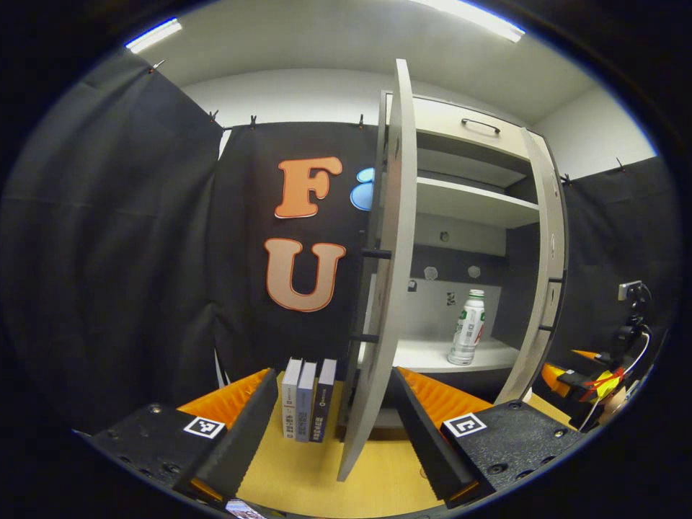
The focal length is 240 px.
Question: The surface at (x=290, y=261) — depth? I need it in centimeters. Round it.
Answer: 87 centimeters

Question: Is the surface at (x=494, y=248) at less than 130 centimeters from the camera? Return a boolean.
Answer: True

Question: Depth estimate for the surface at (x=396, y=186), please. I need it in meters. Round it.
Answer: 0.23 meters

